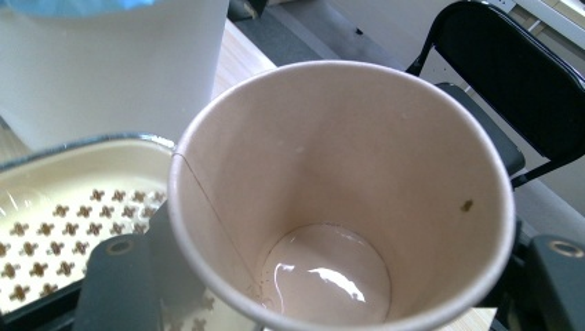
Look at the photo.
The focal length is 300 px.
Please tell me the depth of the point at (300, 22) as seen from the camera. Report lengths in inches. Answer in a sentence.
The range from the camera to the point at (300, 22) is 70.8in.
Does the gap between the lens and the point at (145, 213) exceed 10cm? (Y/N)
Y
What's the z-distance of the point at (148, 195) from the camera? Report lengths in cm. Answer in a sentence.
In this image, the depth of the point at (148, 195) is roughly 18.3cm.
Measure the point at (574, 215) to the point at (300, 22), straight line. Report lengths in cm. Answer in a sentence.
The distance of the point at (574, 215) from the point at (300, 22) is about 167.9cm.
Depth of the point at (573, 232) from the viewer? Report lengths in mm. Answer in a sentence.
The point at (573, 232) lies at roughly 1307mm from the camera.
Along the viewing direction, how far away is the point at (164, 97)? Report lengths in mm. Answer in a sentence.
The distance between the lens and the point at (164, 97) is 254mm.
